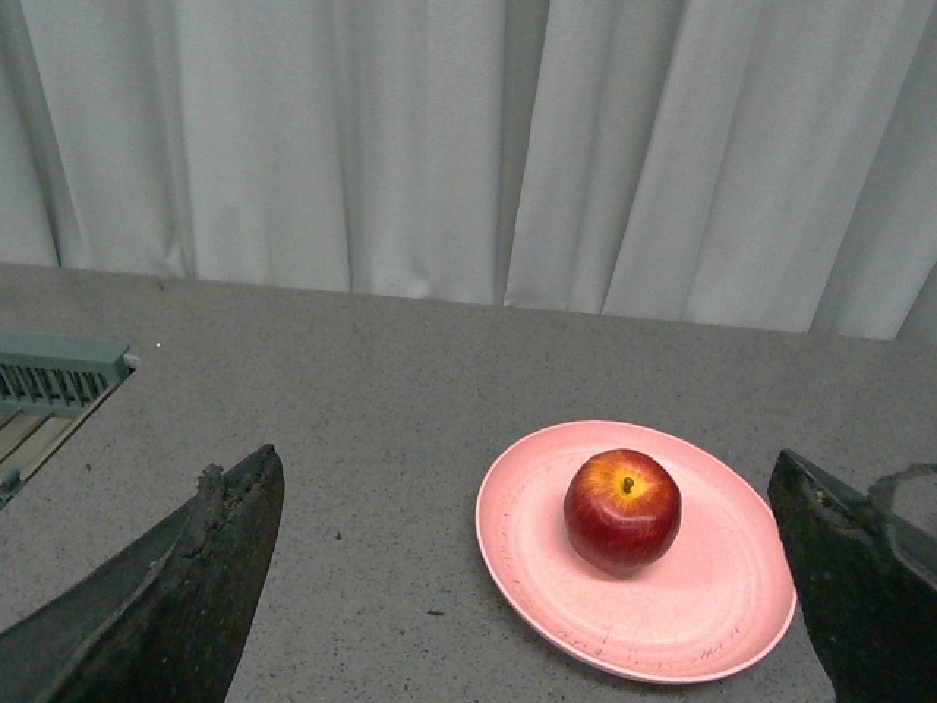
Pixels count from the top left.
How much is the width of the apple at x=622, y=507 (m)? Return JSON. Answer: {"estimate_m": 0.075}
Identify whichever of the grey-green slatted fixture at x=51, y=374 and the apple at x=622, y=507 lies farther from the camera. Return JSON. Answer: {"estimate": "grey-green slatted fixture"}
